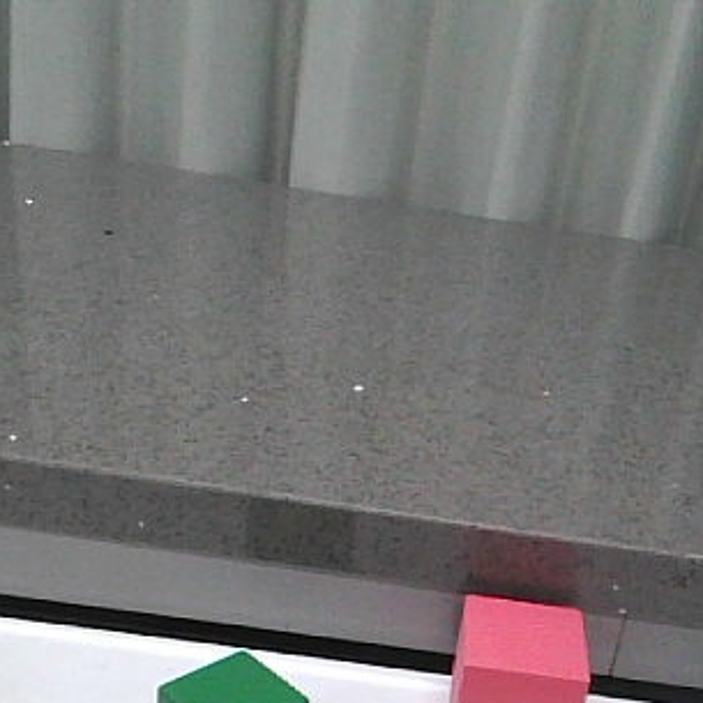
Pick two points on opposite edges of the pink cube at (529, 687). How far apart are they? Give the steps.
Real span ≈ 6.1 cm
Edge pixels: (455, 678), (585, 695)
Span in the image = √((585 - 455)² + (695 - 678)²) = 131 px
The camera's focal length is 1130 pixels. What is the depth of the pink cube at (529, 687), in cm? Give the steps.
Depth = focal length · real span / span in the image = 1130 · 6.1 / 131 = 52.6 cm
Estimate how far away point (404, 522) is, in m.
0.566
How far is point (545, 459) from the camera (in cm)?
64.3
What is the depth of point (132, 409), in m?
0.628
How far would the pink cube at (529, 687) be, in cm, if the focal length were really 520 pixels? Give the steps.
Depth = focal length · real span / span in the image = 520 · 6.1 / 131 = 24.2 cm
